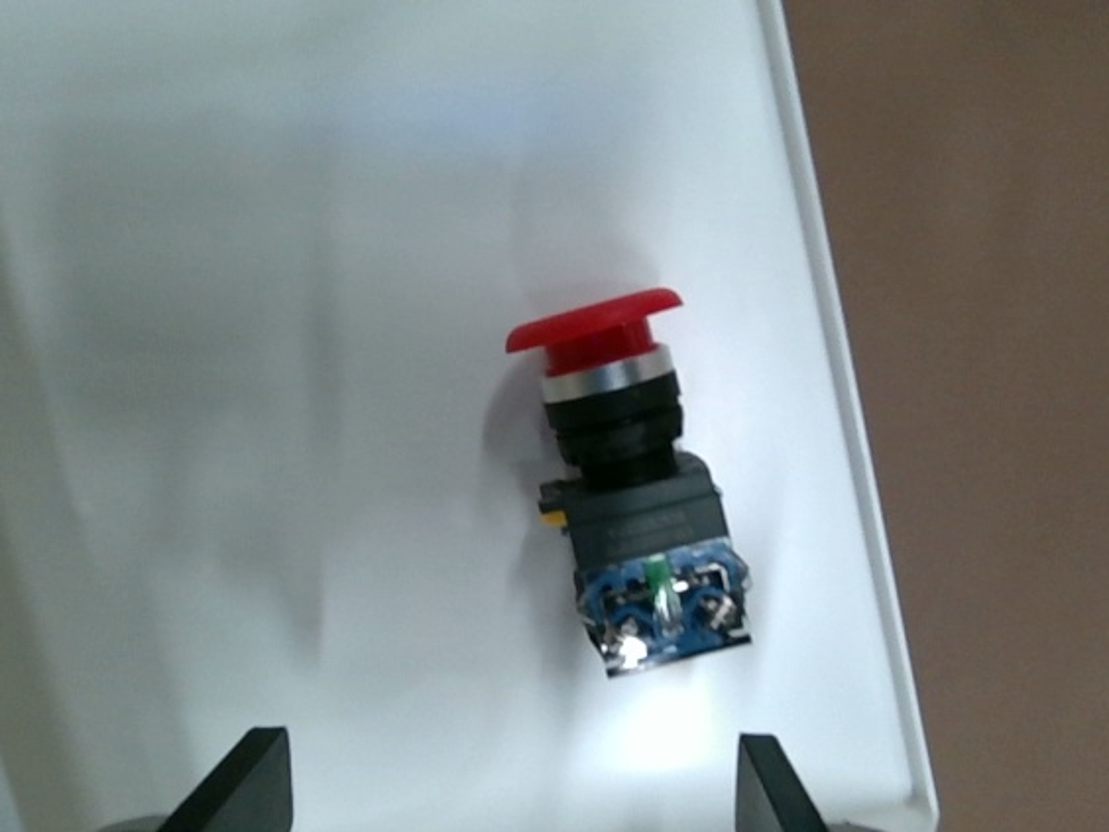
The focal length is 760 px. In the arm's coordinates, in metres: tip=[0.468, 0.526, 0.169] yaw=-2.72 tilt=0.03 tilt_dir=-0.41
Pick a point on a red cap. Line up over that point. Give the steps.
Red cap: pixel (594, 335)
Spot straight below the gripper: (531, 688)
Gap right in the image ≈ 0.016 m
Gap up in the image ≈ 0.090 m
Image right, in the arm's axes = (cos(yaw), sin(yaw)) = (cos(-2.72), sin(-2.72)) = (-0.912, -0.409)
Image up, in the arm's axes = (-sin(yaw), cos(yaw)) = (0.409, -0.912)
Move = gap right × image right + gap up × image up = 0.016 × (-0.912, -0.409) + 0.090 × (0.409, -0.912) = (0.022, -0.089) m
Goal = tip + move = (0.468, 0.526) + (0.022, -0.089) = (0.490, 0.437) m
Distance to move = √(0.022² + (-0.089)²) = 0.092 m
Lined up to begin with (within 0.02 m)? 0.092 ≥ 0.02, so no
